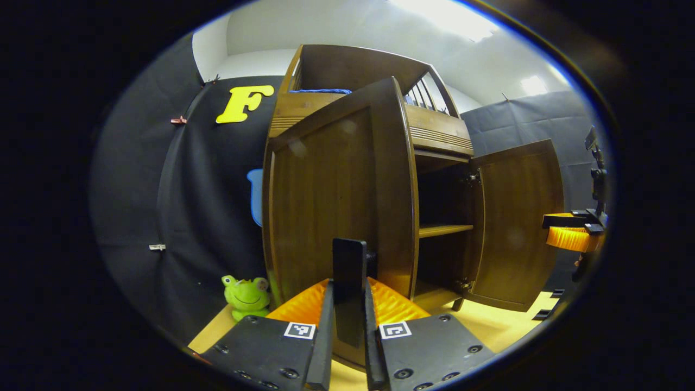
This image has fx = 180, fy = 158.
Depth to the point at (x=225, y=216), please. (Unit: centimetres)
64.0 cm
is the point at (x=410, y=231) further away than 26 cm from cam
no
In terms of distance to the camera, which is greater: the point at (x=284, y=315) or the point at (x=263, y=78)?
the point at (x=263, y=78)
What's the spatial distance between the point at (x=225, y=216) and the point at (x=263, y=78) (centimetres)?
94.4 cm
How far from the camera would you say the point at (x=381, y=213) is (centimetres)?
14.1 cm
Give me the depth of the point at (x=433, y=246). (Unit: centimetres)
61.4 cm
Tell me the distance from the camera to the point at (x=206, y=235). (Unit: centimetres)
59.3 cm
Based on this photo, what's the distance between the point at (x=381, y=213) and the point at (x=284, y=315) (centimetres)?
11.3 cm
